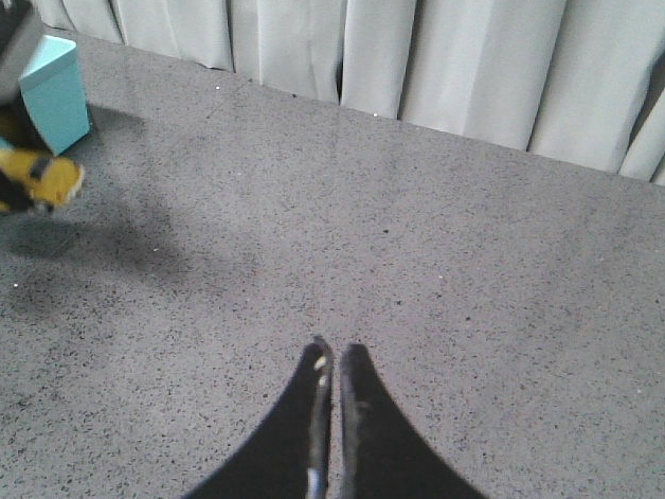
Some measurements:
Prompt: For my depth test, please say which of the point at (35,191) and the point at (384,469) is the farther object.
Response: point at (35,191)

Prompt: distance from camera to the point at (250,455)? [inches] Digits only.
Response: 3

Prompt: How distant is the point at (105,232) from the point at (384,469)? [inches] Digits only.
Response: 19

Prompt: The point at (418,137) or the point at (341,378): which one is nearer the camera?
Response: point at (341,378)

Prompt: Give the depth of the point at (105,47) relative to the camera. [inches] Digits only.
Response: 30

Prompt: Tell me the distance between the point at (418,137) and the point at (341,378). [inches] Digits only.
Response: 23

